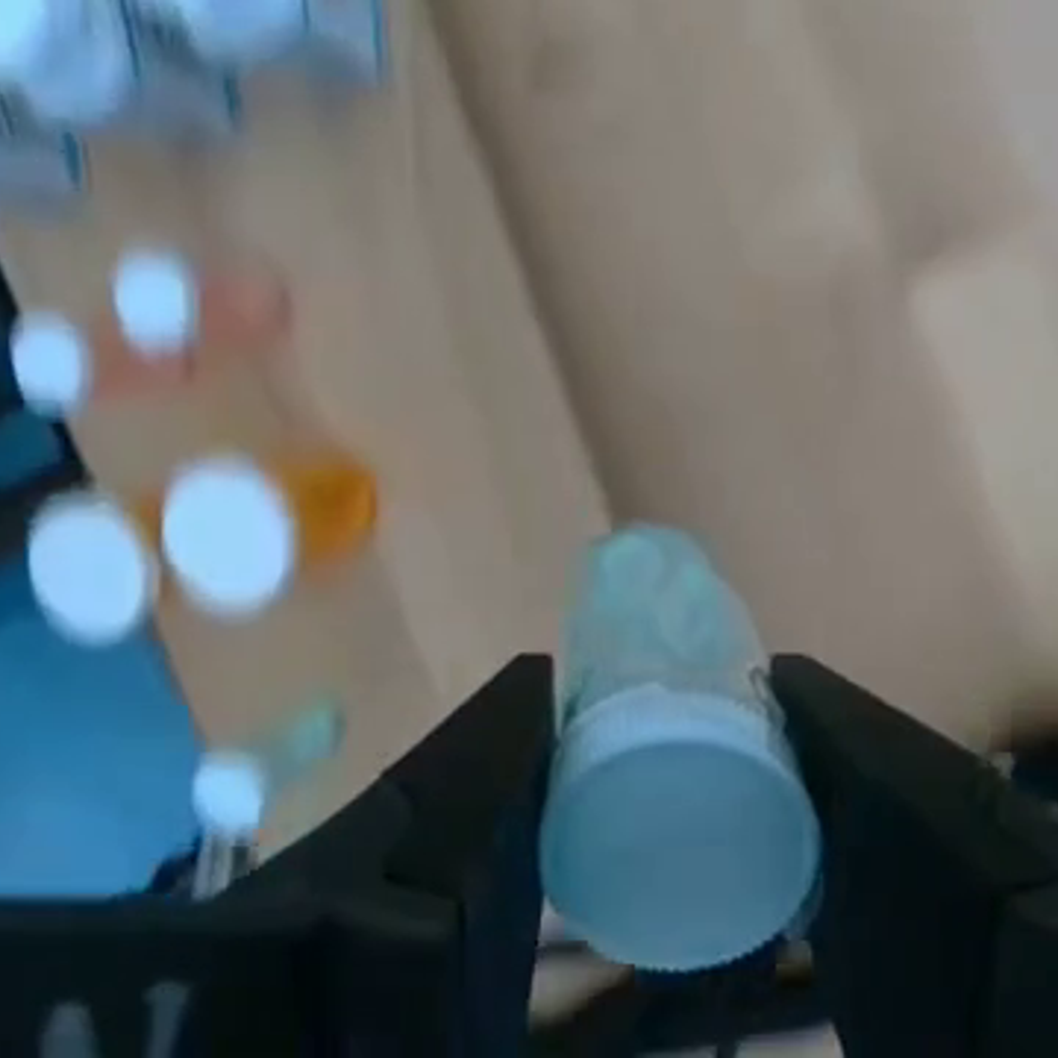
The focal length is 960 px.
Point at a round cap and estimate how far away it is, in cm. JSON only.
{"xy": [683, 839], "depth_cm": 8.2}
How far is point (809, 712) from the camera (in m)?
0.089
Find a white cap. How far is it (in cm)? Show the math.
Location: (230, 533)
Endpoints: (183, 468), (271, 600)
Apparent size = √((271 - 183)² + (600 - 468)²) = 159 px
Physical size ≈ 4.9 cm
Depth = focal length × physical size / apparent size = 960 × 4.9 / 159 = 29.6 cm
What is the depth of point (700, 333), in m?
0.356
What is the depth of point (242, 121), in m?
0.337
